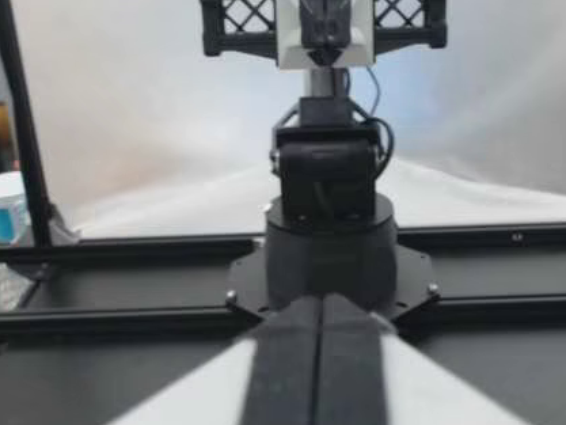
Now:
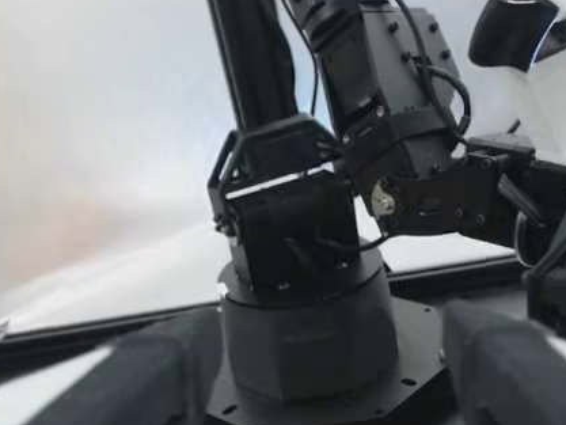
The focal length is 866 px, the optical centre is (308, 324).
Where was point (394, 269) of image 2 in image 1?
[399, 225]
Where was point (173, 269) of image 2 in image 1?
[218, 203]
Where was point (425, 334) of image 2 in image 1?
[418, 272]
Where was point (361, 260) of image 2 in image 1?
[375, 208]
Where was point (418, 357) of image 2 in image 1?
[411, 288]
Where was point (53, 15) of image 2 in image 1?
out of view
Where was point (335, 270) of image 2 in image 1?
[356, 213]
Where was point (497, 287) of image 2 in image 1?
[481, 248]
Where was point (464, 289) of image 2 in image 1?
[454, 247]
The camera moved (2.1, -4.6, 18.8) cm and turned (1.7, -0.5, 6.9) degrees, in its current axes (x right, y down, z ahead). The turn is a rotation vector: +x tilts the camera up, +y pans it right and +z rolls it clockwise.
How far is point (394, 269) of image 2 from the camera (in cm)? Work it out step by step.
Same point in image 1: (399, 225)
Lens distortion: small
Without the rotation = (399, 225) rotated by (-1.7, 0.5, -6.9) degrees = (395, 240)
Disparity in y = 240 - 269 = -29 px
Pixels from centre = 240 - 324 = -84 px
Depth = (focal length * move down - pixels from centre * move ahead) / disparity = (866 * (-4.6) - (-84) * 18.8) / (-29) = (-3983.6 - (-1579.2)) / (-29) = -2404.4 / (-29) = 82.9 cm
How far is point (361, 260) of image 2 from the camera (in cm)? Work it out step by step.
Same point in image 1: (375, 208)
Lens distortion: small
Without the rotation = (375, 208) rotated by (-1.7, 0.5, -6.9) degrees = (369, 226)
Disparity in y = 226 - 260 = -34 px
Pixels from centre = 226 - 324 = -98 px
Depth = (focal length * move down - pixels from centre * move ahead) / disparity = (866 * (-4.6) - (-98) * 18.8) / (-34) = (-3983.6 - (-1842.4)) / (-34) = -2141.2 / (-34) = 63.0 cm
